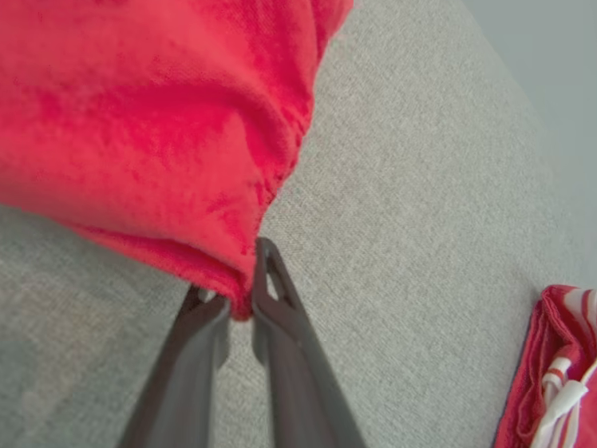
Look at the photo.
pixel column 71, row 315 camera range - 0.105 metres.
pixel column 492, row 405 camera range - 0.222 metres.
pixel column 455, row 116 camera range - 0.252 metres.
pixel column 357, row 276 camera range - 0.175 metres.
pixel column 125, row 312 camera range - 0.114 metres.
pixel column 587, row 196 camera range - 0.388 metres.
